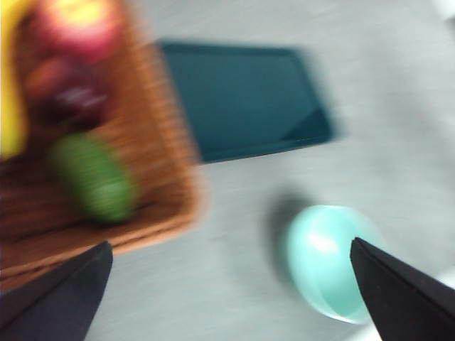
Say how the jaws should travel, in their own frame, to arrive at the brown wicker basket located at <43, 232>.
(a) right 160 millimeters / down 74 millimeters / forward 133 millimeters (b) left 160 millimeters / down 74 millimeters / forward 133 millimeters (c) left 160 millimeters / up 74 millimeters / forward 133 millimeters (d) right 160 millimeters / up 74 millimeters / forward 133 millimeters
(b) left 160 millimeters / down 74 millimeters / forward 133 millimeters
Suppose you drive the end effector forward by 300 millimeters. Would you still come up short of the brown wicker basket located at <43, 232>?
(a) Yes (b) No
(b) No
